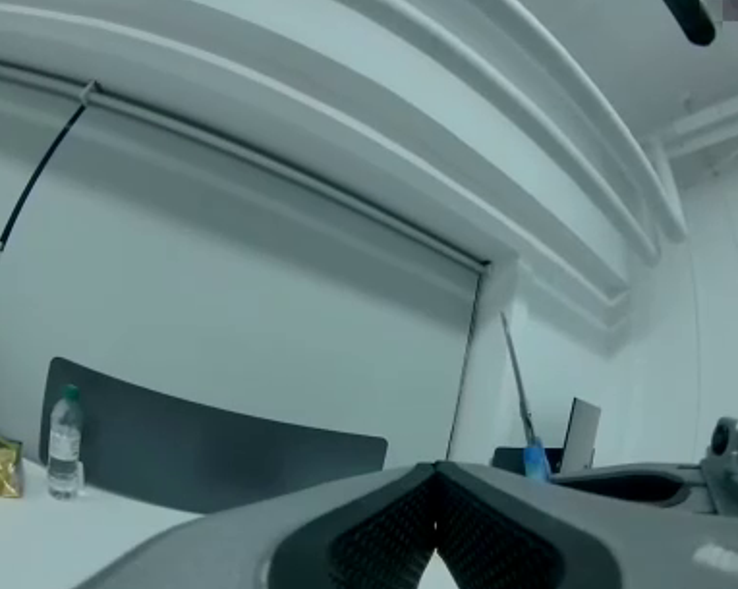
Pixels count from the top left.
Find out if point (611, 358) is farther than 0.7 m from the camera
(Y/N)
Y

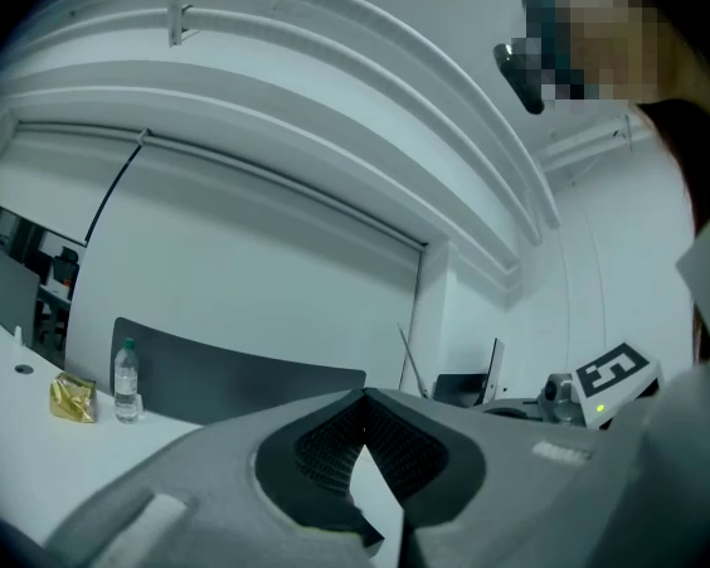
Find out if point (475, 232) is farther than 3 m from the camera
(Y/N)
N

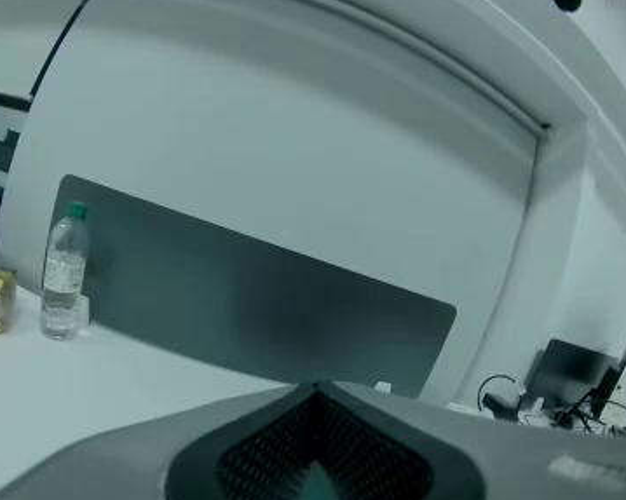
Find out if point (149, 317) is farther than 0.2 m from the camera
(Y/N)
Y

